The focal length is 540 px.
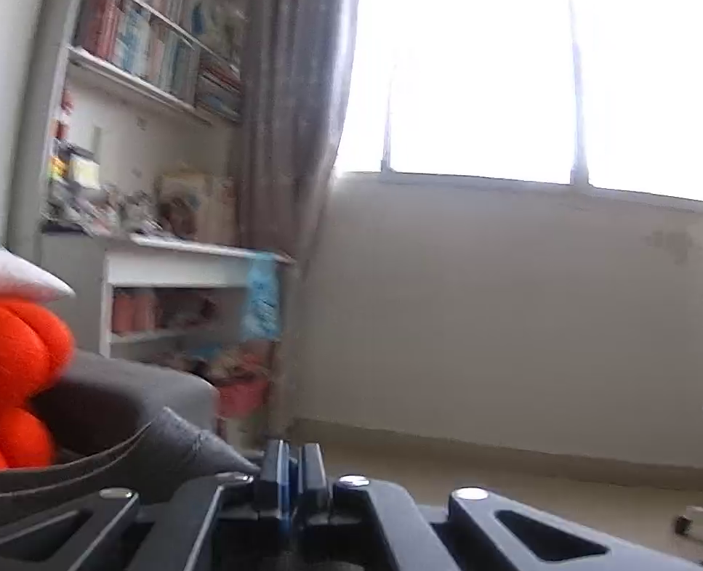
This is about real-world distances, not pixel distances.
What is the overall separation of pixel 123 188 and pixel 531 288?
146.9 centimetres

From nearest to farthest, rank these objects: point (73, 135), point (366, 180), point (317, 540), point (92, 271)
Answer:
point (317, 540) < point (92, 271) < point (73, 135) < point (366, 180)

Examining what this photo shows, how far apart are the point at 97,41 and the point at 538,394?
185.7 cm

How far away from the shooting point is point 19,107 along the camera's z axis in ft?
3.993

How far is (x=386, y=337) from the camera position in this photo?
2.018 meters

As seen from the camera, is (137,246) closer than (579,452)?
Yes

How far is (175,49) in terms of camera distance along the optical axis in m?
1.677

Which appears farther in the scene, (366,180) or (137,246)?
(366,180)

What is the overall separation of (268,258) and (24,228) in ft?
2.618

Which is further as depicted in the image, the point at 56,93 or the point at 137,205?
the point at 137,205

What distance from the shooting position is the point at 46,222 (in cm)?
122.1

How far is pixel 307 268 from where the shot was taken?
2.080 m

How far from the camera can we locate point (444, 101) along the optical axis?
2037 mm

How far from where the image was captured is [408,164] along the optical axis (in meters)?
2.062

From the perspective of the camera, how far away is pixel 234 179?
80.88 inches

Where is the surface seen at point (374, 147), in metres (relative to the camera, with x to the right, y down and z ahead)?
(0.093, -0.539, 2.068)

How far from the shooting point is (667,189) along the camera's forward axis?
1.805 m

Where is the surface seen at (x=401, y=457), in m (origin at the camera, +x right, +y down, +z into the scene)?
(0.195, 0.636, 1.947)

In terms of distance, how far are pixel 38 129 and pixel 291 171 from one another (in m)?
0.985

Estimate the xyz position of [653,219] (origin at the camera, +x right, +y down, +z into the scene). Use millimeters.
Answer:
(1124, -259, 1780)

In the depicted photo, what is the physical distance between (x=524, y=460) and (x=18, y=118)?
1988mm

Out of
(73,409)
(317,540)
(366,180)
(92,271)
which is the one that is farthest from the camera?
(366,180)

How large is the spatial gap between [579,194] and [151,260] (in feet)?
4.867
